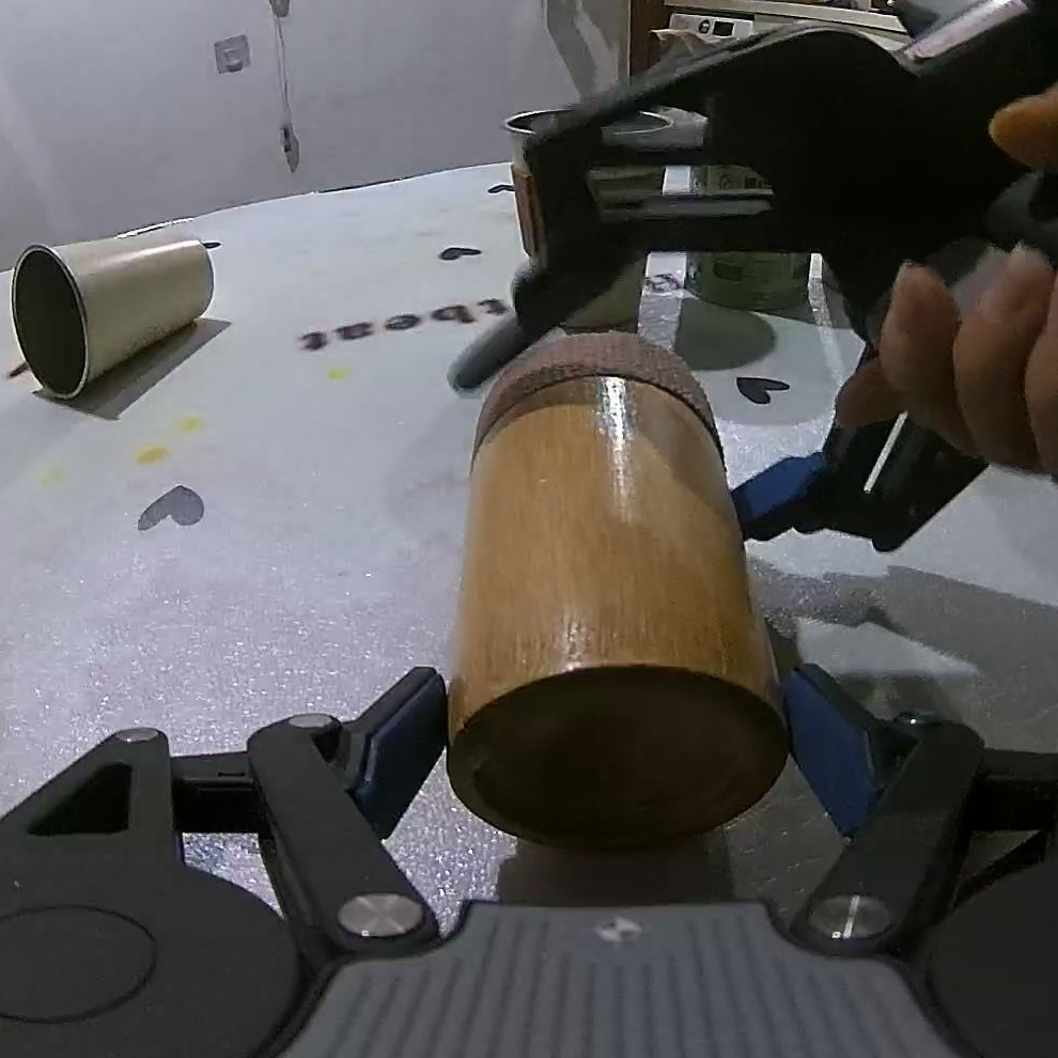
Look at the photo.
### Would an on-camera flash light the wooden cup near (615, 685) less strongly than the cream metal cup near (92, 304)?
No

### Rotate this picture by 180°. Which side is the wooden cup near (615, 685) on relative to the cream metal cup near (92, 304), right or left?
Left

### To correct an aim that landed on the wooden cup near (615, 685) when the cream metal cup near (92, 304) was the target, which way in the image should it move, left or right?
Left

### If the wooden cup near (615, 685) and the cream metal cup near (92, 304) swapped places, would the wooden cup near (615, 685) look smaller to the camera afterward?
Yes

